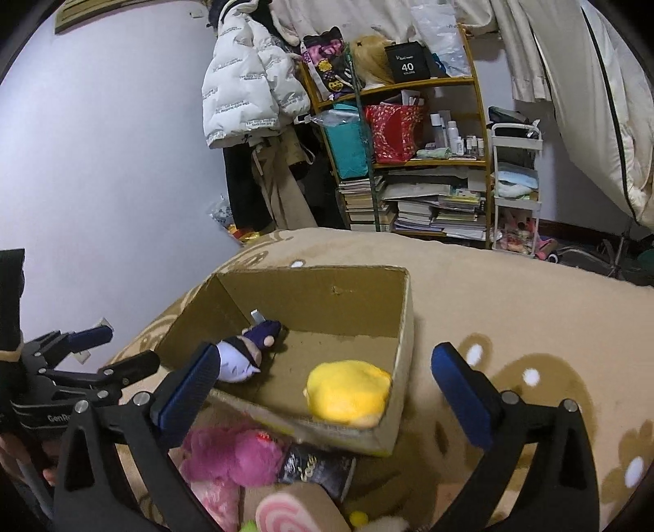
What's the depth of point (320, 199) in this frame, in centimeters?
Roughly 126.1cm from the viewpoint.
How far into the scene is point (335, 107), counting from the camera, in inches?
I'd say 35.1in.
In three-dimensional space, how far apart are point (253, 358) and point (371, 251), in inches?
About 11.4in.
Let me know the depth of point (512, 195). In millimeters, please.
Close to 692mm.
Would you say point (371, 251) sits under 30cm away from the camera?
No.
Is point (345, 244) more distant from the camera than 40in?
No.
